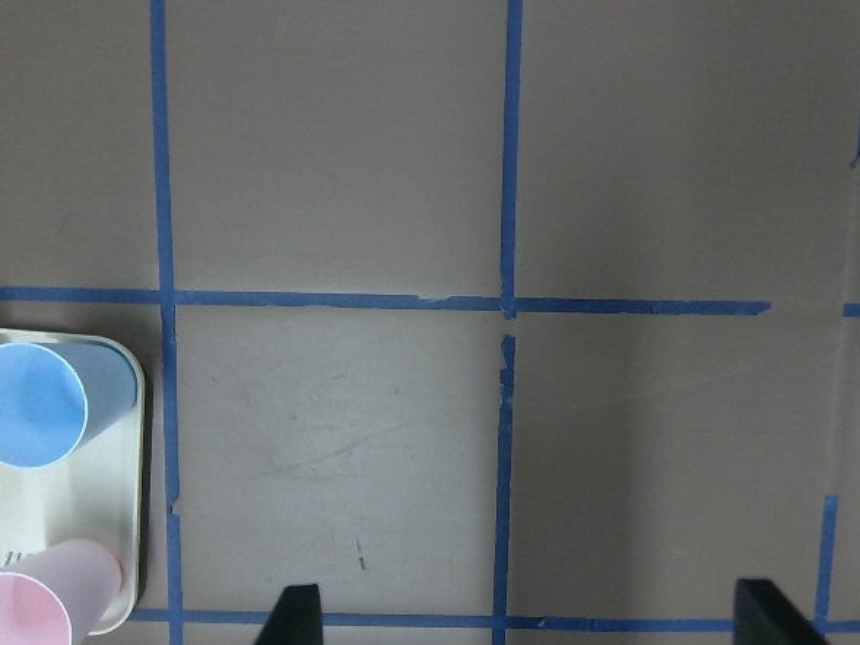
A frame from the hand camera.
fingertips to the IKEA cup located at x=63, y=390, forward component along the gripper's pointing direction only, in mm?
310 mm

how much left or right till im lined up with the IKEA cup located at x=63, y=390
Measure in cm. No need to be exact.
30 cm to the left

